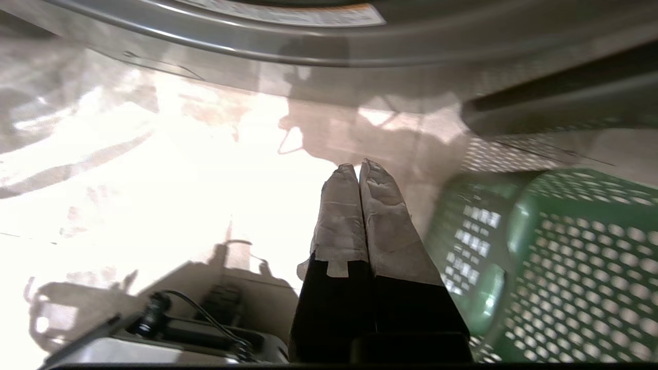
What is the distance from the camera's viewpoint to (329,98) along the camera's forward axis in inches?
23.09

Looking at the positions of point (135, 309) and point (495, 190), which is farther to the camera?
point (135, 309)

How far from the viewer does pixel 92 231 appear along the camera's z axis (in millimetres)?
667

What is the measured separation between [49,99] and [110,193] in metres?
0.214

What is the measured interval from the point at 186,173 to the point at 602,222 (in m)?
0.785

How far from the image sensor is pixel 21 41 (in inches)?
24.49

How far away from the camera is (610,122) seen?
0.379 meters

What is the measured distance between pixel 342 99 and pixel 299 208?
0.793 feet

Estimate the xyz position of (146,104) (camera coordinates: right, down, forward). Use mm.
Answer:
(-364, -161, 648)

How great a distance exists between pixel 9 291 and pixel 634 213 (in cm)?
117.0

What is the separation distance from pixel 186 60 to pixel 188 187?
0.972 feet

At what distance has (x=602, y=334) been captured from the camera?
51.5 cm

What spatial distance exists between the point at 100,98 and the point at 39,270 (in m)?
0.377

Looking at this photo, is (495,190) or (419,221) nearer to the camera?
(495,190)

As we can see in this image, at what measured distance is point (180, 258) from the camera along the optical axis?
68.2 centimetres

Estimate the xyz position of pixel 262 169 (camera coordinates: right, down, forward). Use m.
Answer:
(-0.139, -0.032, 0.675)

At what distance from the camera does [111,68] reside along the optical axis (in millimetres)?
637

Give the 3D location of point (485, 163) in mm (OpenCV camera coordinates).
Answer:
(332, -47, 705)

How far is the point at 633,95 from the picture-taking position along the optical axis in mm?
308

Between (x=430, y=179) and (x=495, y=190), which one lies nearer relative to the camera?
(x=495, y=190)

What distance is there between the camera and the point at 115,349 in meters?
0.438
